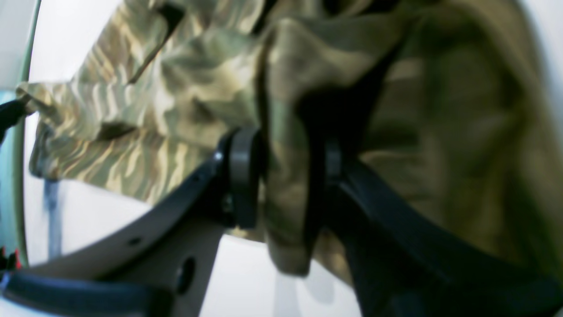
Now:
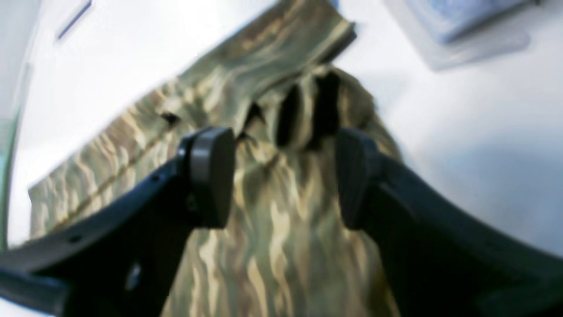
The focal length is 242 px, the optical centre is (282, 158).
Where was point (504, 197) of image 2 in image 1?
out of view
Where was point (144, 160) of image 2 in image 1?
[143, 77]
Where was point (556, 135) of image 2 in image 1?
out of view
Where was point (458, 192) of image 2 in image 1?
out of view
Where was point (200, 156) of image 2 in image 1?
moved
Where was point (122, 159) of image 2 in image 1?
[121, 79]
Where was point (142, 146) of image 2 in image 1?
[140, 61]
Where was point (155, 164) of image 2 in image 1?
[155, 81]
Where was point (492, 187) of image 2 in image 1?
out of view
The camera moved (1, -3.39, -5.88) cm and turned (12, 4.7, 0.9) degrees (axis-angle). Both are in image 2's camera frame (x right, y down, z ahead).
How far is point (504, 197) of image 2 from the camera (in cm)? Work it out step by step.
In image 1: out of view, so can't triangulate
Depth by eye ≈ 14.4 cm
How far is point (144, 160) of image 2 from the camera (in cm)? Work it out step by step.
In image 1: (143, 77)
Lens distortion: small
Without the rotation = (143, 77) rotated by (-12, -4.7, -0.9) degrees = (122, 130)
Disparity in y = 130 − 160 = -30 px
Pixels from centre = 130 − 158 = -28 px
Depth = (focal length × move down − pixels from centre × move ahead) ÷ disparity = (242 × (-3.39) − (-28) × (-5.88)) ÷ (-30) = (-820.38 − 164.64) ÷ (-30) = -985.02 ÷ (-30) = 32.8 cm
